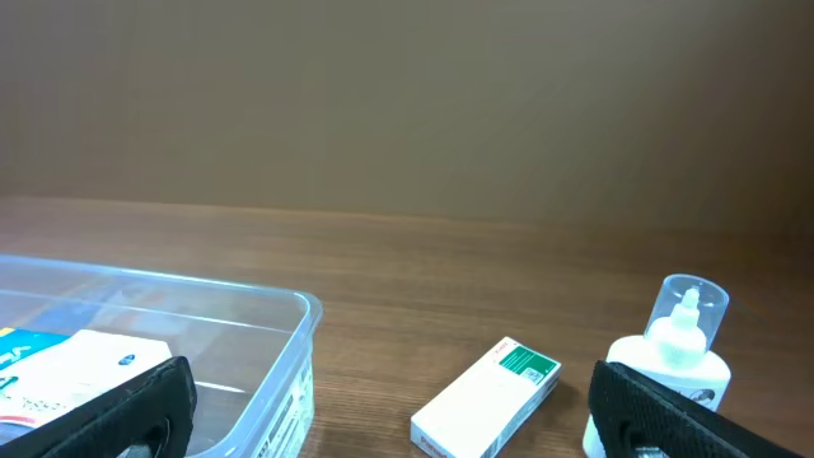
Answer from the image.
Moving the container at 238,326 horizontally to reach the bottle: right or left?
right

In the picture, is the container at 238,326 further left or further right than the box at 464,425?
left

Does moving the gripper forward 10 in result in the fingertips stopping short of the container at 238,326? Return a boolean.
false

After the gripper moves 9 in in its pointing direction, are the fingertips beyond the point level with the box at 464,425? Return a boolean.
true

